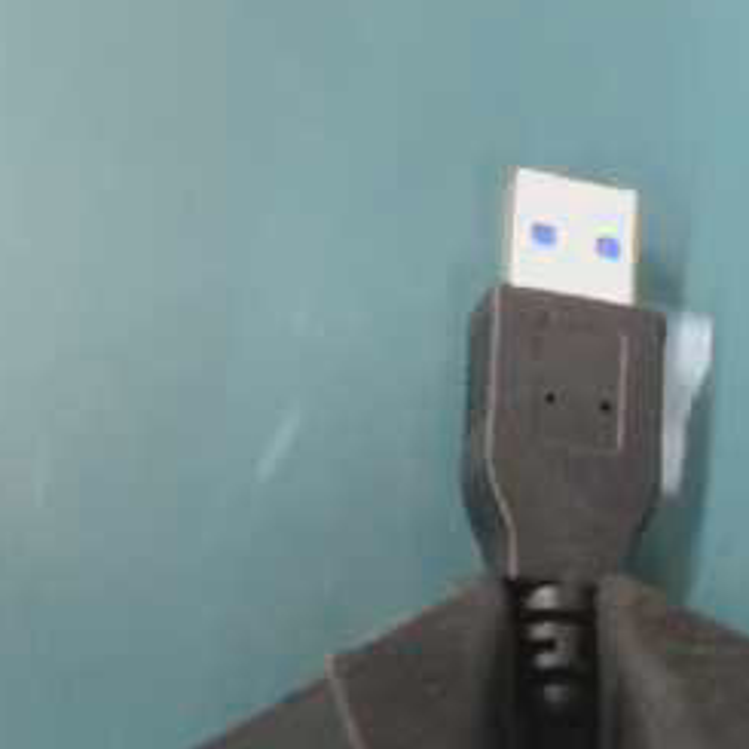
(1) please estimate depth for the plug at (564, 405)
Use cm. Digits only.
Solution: 16.6
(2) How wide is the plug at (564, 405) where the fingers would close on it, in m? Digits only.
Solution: 0.016
